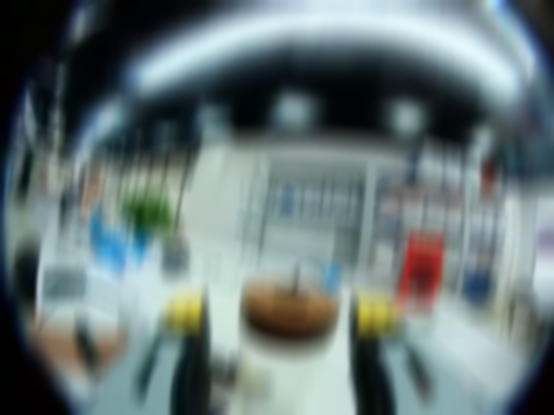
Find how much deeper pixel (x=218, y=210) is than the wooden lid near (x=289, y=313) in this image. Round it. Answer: 3.1 metres.
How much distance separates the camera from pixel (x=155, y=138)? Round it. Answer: 3.4 metres.
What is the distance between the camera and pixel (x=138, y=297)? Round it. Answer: 0.3 metres.
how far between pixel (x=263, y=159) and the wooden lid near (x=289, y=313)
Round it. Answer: 3.2 metres.
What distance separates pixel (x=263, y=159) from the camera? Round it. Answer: 3.2 metres.
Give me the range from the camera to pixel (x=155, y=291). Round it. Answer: 0.4 metres.
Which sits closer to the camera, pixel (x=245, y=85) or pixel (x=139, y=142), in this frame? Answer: Pixel (x=245, y=85).
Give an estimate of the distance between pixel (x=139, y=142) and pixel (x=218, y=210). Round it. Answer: 3.2 metres.
